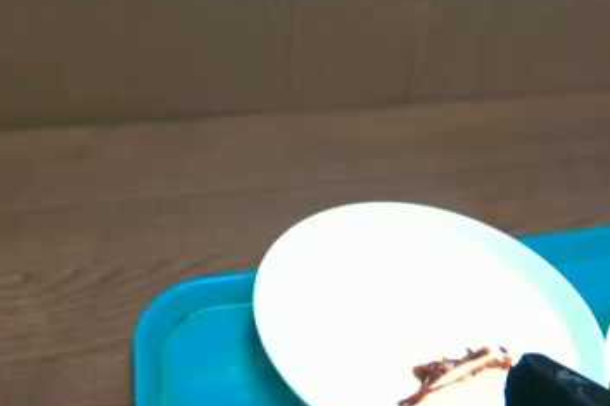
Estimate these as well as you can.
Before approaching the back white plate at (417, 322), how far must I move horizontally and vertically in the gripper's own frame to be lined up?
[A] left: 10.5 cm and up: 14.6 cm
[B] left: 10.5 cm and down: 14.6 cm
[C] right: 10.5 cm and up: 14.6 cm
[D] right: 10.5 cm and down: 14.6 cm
[D]
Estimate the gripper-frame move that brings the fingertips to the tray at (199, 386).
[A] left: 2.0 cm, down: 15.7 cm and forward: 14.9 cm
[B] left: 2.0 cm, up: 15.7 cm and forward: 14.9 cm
[A]
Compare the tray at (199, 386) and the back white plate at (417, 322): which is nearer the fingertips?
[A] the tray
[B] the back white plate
[A]
